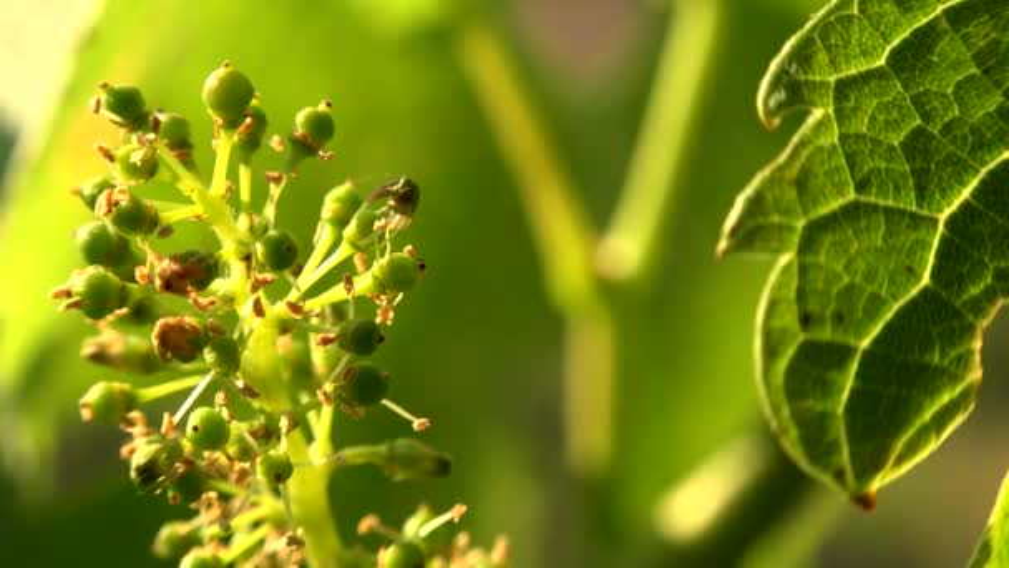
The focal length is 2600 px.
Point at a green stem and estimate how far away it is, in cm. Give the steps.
Pixel: (551, 241)
Endpoints: (485, 25), (608, 464)
Size in the image = sqrt((608 - 485)**2 + (464 - 25)**2) = 456 px
True size ~ 4.8 cm
Distance from the camera = focal length * true size / size in the image = 2600 * 4.8 / 456 = 27.4 cm
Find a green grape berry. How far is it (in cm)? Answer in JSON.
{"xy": [121, 351], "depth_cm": 16.8}
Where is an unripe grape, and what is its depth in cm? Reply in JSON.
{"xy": [415, 460], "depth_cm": 17.1}
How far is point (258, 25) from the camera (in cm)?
26.7
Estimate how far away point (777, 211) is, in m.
0.173
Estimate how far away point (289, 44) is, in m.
0.275
